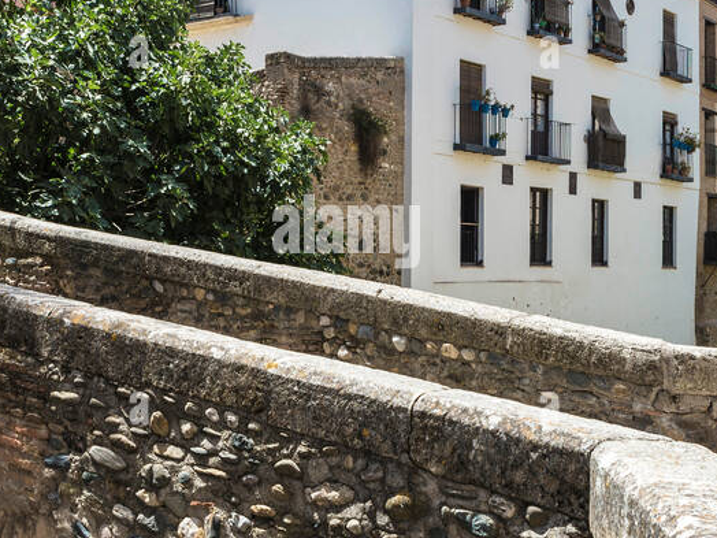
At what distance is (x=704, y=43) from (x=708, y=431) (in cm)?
2543

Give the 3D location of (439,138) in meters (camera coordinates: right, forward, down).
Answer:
(1.49, 20.52, -2.38)

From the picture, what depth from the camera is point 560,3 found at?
23.5 m

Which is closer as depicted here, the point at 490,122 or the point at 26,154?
the point at 26,154

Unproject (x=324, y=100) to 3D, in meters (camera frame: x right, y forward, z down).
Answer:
(-0.57, 18.86, -2.84)

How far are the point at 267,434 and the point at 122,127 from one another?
26.8 ft

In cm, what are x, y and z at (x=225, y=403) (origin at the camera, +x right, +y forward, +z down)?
(-53, 442, 54)

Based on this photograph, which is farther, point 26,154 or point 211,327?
point 26,154

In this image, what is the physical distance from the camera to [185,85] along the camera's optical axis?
1235 cm

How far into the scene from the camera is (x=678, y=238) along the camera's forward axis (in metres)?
29.0

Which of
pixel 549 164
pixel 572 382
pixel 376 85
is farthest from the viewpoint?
pixel 549 164

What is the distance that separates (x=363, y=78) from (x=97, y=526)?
1519 centimetres

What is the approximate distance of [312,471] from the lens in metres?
4.11

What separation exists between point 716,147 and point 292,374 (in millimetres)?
28618

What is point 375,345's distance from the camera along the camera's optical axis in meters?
7.46

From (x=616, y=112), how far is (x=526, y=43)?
14.2 feet

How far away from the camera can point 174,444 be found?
4628mm

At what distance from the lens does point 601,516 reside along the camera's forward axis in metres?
3.21

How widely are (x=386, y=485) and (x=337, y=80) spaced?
1572 cm

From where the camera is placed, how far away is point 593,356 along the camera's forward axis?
6.83 meters

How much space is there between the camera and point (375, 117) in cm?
1943

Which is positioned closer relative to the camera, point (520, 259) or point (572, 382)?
point (572, 382)

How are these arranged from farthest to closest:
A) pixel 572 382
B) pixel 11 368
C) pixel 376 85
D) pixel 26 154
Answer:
1. pixel 376 85
2. pixel 26 154
3. pixel 572 382
4. pixel 11 368
